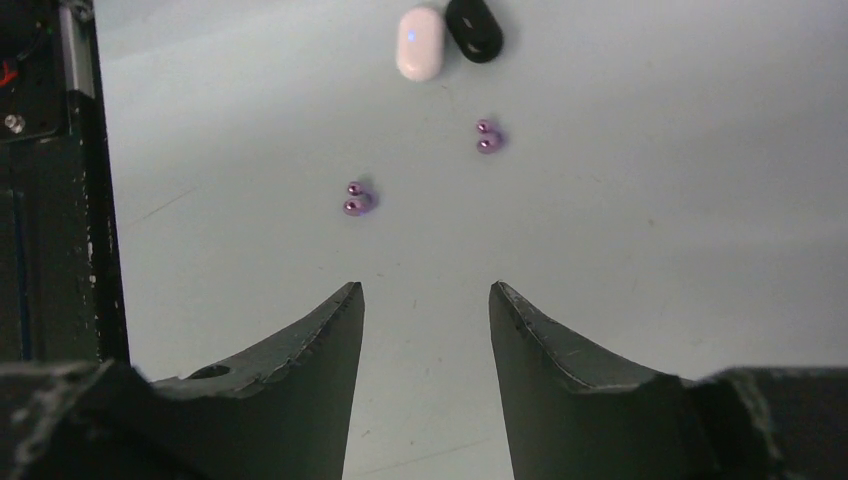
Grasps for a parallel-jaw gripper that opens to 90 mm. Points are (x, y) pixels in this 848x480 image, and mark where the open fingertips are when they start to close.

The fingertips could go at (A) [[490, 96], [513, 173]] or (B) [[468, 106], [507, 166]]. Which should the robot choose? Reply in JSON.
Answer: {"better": "B", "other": "slips"}

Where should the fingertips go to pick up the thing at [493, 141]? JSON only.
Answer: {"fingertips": [[475, 99], [495, 177]]}

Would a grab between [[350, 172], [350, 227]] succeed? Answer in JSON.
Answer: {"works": true}

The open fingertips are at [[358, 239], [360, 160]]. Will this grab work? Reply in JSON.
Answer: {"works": true}

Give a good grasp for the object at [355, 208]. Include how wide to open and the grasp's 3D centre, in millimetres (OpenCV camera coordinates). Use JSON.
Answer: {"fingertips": [[338, 219], [374, 185]], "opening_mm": 43, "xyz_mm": [-61, -34, 368]}

